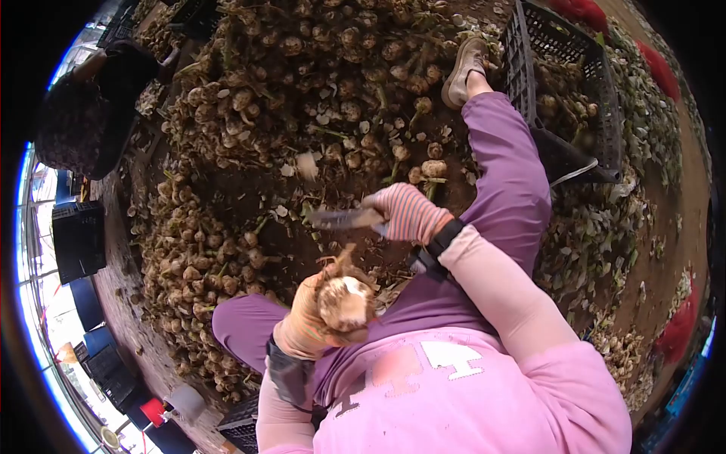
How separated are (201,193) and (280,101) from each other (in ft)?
1.496

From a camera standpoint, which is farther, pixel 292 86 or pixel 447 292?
pixel 292 86

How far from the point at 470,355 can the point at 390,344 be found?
0.116 metres

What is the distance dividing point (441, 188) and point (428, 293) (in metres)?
0.294

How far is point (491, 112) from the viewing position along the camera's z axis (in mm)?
358

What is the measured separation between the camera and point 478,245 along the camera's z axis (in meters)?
0.291

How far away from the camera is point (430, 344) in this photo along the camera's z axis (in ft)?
0.815

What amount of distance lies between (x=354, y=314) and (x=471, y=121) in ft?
1.443

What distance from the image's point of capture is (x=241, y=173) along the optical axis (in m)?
0.631

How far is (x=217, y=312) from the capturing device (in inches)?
14.72

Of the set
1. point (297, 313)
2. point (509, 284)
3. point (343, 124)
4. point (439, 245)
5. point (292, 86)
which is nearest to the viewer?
point (297, 313)

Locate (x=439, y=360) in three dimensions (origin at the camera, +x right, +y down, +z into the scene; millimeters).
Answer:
(73, 132, 214)

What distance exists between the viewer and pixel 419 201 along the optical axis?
1.086ft

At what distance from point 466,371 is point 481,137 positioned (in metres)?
0.383

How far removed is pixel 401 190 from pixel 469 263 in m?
0.140

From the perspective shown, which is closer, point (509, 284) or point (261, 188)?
point (509, 284)

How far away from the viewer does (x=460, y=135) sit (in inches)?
21.00

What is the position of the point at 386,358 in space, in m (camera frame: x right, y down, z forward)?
(0.019, 0.147, 0.253)

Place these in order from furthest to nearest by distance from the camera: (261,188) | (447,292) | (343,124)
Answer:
(261,188)
(343,124)
(447,292)

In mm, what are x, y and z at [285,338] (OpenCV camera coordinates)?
(-97, 115, 233)

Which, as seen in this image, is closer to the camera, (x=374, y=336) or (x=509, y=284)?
(x=509, y=284)

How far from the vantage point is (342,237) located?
0.638 m

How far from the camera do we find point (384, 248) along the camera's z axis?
613mm
